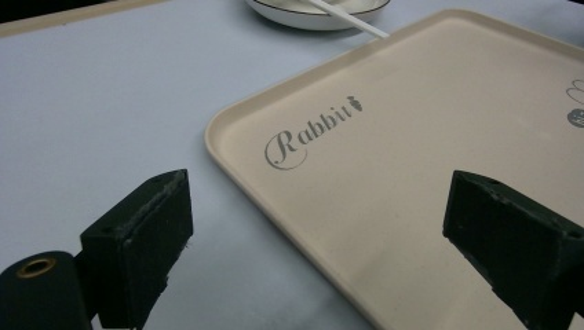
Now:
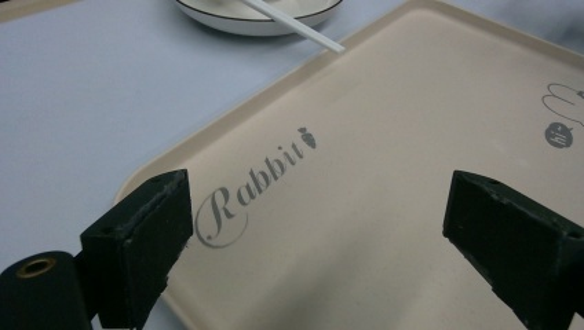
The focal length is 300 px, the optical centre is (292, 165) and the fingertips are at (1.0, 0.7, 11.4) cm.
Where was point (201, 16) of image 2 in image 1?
[267, 9]
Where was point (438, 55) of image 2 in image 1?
[470, 53]
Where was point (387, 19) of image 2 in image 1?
[426, 23]
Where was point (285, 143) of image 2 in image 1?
[336, 106]
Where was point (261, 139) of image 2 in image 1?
[315, 102]
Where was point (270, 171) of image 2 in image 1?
[324, 123]
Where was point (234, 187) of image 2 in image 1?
[296, 131]
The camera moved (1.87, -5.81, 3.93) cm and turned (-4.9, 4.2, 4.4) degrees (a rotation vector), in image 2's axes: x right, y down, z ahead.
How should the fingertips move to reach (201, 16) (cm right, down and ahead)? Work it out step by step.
Match in image 1: (267, 9)
Lens distortion: small
With the camera's turn undone = (267, 9) rotated by (4.9, -4.2, -4.4) degrees = (229, -24)
Disparity in y = -24 - 16 = -40 px
Pixels from centre = -24 - 165 = -189 px
Depth = (focal length · move down - pixels from centre · move ahead) / disparity = (300 · (-5.81) - (-189) · 3.93) / (-40) = (-1743 - (-742.77)) / (-40) = -1000.23 / (-40) = 25.0 cm
Right of the camera = (x - centre x) · depth / focal length = (201 - 292) · 25.0 / 300 = -7.6 cm
Down from the camera = (y - centre y) · depth / focal length = (16 - 165) · 25.0 / 300 = -12.4 cm
From the fingertips = (right, down, depth) - fingertips = (-7.6, -12.4, 25.0) - (1.0, 0.7, 11.4) = (-8.6, -13.1, 13.6) cm
Between the fingers? no
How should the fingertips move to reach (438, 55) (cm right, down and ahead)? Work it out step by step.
Match in image 1: (470, 53)
Lens distortion: small
With the camera's turn undone = (470, 53) rotated by (4.9, -4.2, -4.4) degrees = (438, 15)
Disparity in y = 15 - 55 = -40 px
Pixels from centre = 15 - 165 = -150 px
Depth = (focal length · move down - pixels from centre · move ahead) / disparity = (300 · (-5.81) - (-150) · 3.93) / (-40) = (-1743 - (-589.5)) / (-40) = -1153.5 / (-40) = 28.8 cm
Right of the camera ≈ 14.2 cm
Down from the camera ≈ -10.6 cm
From the fingertips = (right, down, depth) - fingertips = (14.2, -10.6, 28.8) - (1.0, 0.7, 11.4) = (13.2, -11.3, 17.4) cm
Between the fingers? no
